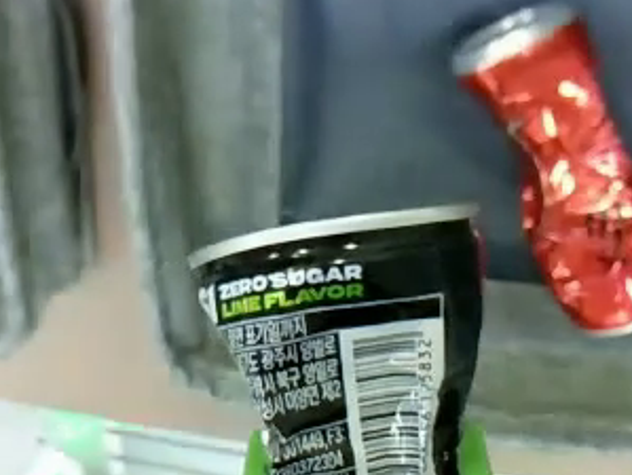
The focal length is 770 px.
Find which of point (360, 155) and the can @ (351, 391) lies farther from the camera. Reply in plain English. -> point (360, 155)
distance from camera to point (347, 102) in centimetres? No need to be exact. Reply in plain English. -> Maybe 31 cm.
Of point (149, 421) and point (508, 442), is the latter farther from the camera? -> No.
